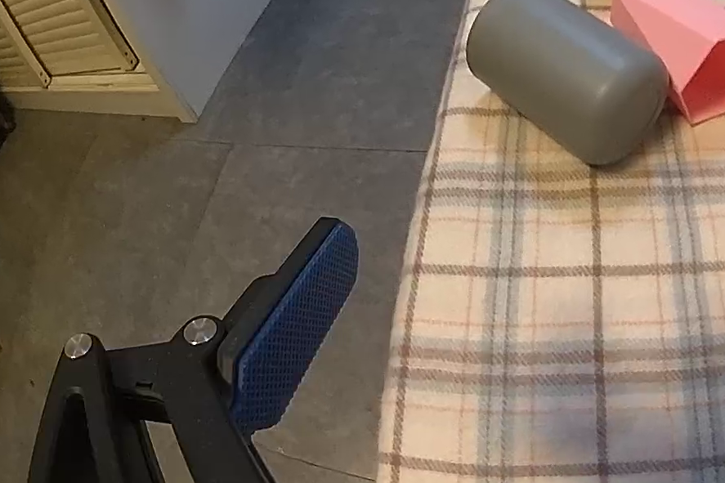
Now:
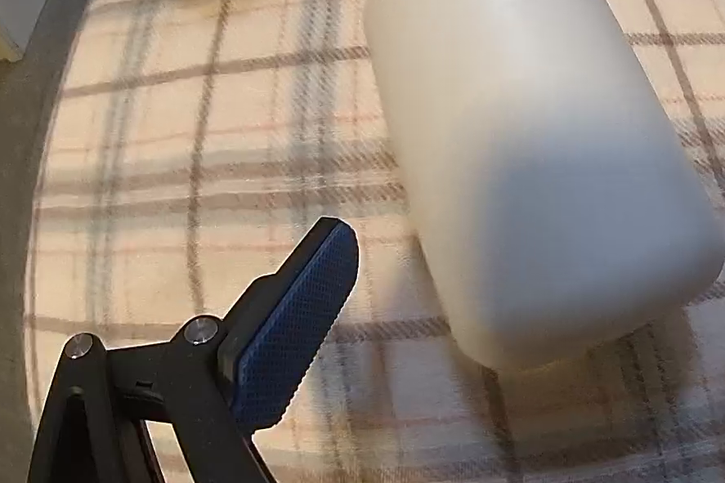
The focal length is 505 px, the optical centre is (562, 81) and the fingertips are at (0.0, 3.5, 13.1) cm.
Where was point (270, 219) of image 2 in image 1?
[666, 388]
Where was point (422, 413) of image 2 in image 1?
out of view
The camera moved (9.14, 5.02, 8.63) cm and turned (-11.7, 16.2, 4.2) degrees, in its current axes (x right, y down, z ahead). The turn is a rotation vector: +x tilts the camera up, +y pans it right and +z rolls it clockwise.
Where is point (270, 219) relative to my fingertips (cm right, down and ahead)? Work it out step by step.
In image 1: (666, 388)
Lens distortion: too large to triangulate
Depth by eye ≈ 14.0 cm
Right of the camera ≈ -9.5 cm
Down from the camera ≈ 4.5 cm
Offset = (right, down, depth) - fingertips = (-9.5, 4.5, 14.0) - (0.0, 3.5, 13.1) = (-9.5, 1.0, 0.9) cm
Between the fingers? no
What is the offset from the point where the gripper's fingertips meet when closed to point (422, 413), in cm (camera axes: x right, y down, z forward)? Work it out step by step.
In image 1: out of view, so can't triangulate
Depth by eye ≈ 11.7 cm
Right of the camera ≈ -4.0 cm
Down from the camera ≈ 9.5 cm
Offset = (right, down, depth) - fingertips = (-4.0, 9.5, 11.7) - (0.0, 3.5, 13.1) = (-4.0, 6.0, -1.4) cm
Between the fingers? no
